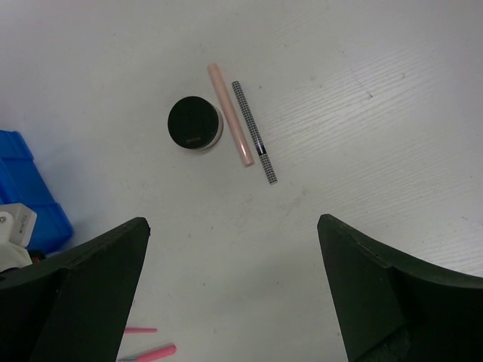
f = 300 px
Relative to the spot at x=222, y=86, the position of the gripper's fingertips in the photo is lower.
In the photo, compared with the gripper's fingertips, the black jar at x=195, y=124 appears higher.
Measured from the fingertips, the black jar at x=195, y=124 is 21.9 cm away.
